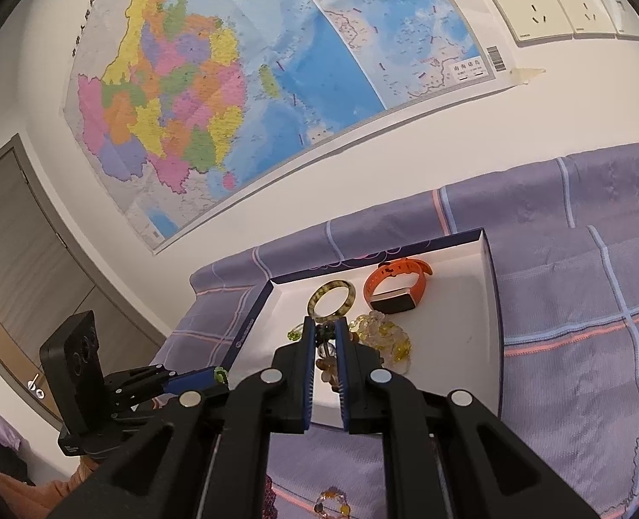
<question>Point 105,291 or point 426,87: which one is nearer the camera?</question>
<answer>point 426,87</answer>
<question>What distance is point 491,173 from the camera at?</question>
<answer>0.251 m</answer>
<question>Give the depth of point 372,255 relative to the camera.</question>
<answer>0.294 m</answer>
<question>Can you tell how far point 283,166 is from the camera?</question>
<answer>0.362 m</answer>
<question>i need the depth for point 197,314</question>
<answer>0.529 m</answer>
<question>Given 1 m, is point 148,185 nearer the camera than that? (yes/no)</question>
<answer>yes</answer>
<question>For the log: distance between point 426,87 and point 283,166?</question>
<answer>0.224 m</answer>
